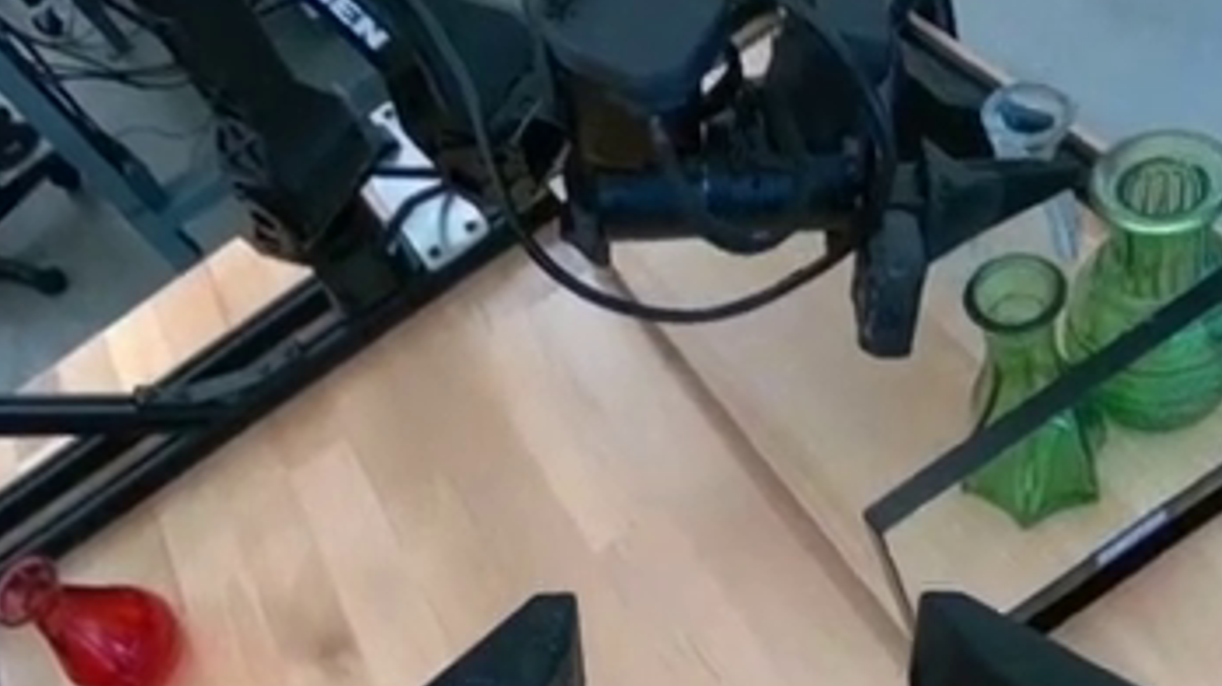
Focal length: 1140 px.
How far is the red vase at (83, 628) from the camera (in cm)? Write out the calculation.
True span ~ 5.4 cm
Opposite edges: (70, 677), (96, 586)
Apparent span = sqrt((96 - 70)**2 + (677 - 586)**2) = 95 px
Depth = focal length * true span / apparent span = 1140 * 5.4 / 95 = 64.8 cm
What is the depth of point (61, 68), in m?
2.436
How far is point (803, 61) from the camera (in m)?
0.448
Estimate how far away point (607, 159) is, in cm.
45.3
